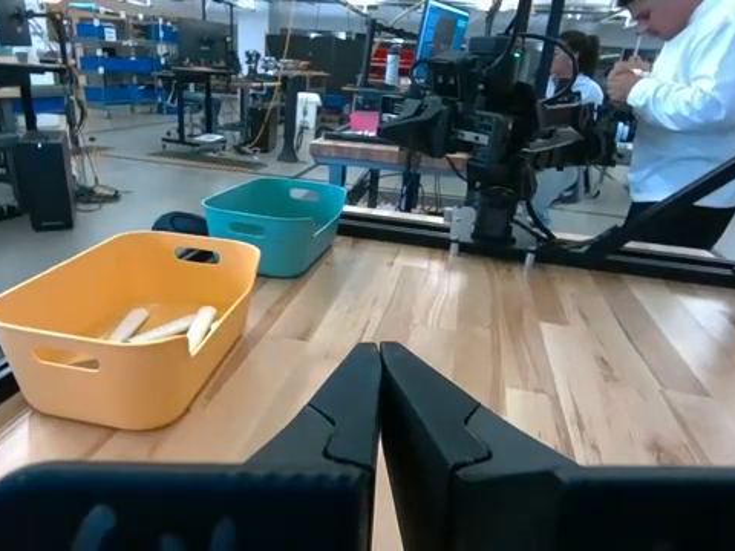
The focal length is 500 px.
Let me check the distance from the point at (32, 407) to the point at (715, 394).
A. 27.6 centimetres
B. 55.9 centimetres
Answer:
B. 55.9 centimetres
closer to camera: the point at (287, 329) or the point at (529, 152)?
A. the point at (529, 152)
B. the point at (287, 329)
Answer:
B. the point at (287, 329)
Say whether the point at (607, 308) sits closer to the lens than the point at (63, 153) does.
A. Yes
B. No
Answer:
A. Yes
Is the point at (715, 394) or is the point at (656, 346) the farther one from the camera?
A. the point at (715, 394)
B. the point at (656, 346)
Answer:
B. the point at (656, 346)
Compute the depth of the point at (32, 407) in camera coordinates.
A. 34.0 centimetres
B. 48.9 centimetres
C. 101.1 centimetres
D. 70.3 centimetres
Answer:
A. 34.0 centimetres
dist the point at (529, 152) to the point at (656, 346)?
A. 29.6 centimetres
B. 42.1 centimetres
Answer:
A. 29.6 centimetres
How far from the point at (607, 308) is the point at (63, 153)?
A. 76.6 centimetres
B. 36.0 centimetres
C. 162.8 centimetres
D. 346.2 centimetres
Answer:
D. 346.2 centimetres
